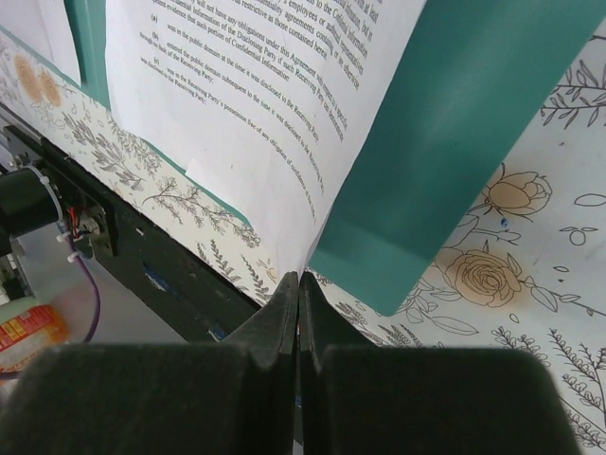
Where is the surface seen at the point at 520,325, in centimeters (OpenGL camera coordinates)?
(8.8, -3.8, -15.0)

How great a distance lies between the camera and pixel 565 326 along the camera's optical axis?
0.139m

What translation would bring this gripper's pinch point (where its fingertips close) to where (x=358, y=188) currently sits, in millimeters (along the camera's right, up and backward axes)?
(26, 39, -19)

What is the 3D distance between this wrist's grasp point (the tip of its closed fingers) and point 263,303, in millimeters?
117

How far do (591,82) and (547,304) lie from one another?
79 millimetres

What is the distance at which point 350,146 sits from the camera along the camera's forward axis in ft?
0.464

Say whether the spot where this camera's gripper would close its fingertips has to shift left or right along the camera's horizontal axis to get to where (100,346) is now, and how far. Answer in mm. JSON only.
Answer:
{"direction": "left", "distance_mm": 17}

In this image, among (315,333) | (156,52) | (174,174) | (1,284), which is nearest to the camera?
(315,333)

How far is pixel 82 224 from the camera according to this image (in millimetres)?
397

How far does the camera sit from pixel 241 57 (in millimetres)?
172

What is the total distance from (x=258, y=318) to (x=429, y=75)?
0.101m

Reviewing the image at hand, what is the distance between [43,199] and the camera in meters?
0.367

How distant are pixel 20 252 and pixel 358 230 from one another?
0.756m

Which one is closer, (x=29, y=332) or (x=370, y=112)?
(x=370, y=112)

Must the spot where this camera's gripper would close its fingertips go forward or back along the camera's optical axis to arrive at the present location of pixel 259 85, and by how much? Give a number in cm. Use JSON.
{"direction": "forward", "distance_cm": 2.3}

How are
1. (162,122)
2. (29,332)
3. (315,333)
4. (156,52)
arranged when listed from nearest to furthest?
(315,333)
(156,52)
(162,122)
(29,332)

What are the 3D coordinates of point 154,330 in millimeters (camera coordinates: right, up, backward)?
(-169, -112, -421)

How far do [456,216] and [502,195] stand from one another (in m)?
0.019

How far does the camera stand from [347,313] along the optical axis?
0.210 m

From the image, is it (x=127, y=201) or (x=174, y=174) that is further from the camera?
(x=127, y=201)

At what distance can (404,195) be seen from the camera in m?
0.156

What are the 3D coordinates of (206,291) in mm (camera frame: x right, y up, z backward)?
(-79, -49, -306)

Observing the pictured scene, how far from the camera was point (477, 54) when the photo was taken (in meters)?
0.117

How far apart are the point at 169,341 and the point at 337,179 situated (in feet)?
1.115

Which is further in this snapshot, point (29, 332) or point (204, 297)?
point (29, 332)

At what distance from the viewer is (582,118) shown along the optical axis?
0.357ft

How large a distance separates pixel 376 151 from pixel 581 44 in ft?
0.238
